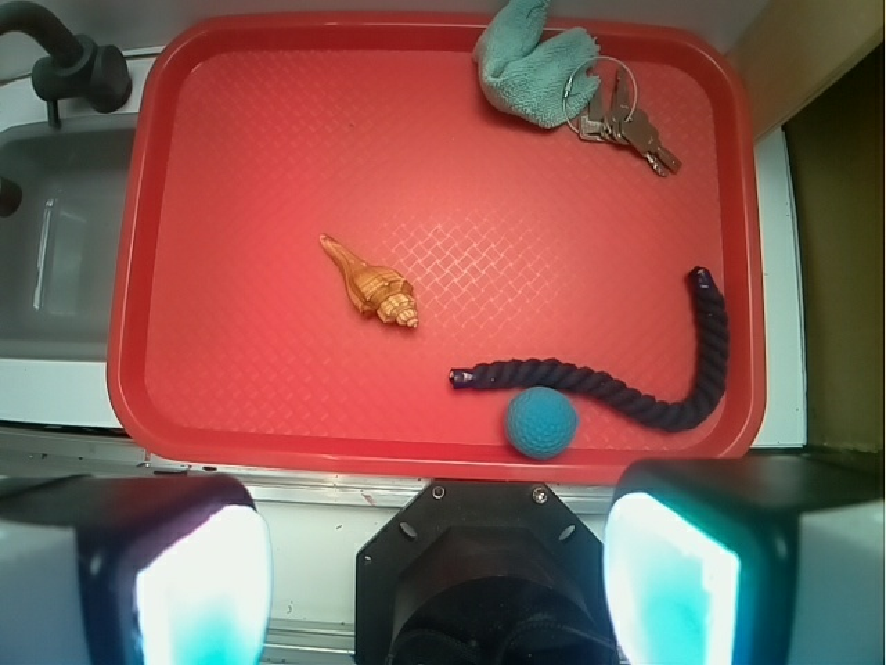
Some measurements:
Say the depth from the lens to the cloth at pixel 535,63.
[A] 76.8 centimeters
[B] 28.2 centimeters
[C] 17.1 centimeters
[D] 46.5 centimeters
[B]

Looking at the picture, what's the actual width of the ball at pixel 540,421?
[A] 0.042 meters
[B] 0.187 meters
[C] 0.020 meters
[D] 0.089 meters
[A]

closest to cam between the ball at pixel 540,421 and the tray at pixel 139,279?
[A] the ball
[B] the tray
[A]

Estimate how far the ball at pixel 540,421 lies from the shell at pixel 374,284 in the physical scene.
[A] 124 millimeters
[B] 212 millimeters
[A]

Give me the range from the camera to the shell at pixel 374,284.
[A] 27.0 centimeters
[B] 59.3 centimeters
[A]

